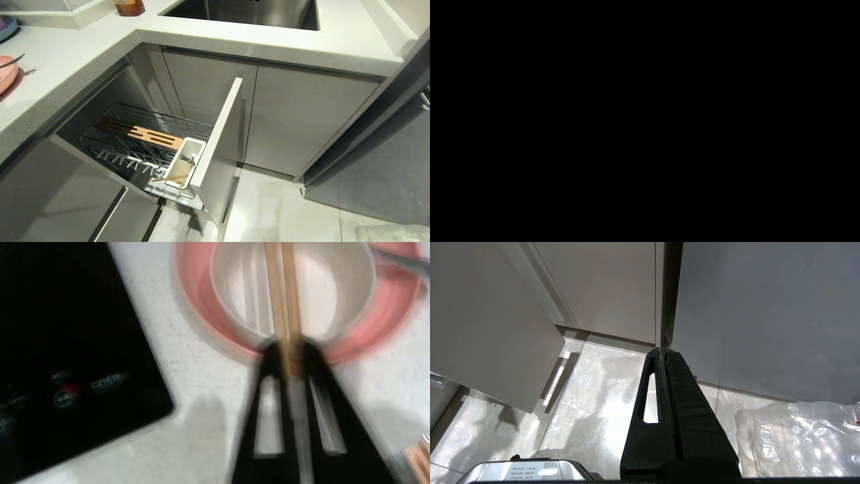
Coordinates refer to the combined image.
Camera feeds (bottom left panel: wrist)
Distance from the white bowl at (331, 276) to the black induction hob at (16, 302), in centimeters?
Around 25.7 cm.
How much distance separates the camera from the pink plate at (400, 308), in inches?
Around 9.9 in.
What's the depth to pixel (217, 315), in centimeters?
Around 26.7 cm.
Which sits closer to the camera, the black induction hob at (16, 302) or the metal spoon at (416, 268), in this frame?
The metal spoon.
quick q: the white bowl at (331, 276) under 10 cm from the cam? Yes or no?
No.
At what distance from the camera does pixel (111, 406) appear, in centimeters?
Around 26.3 cm.
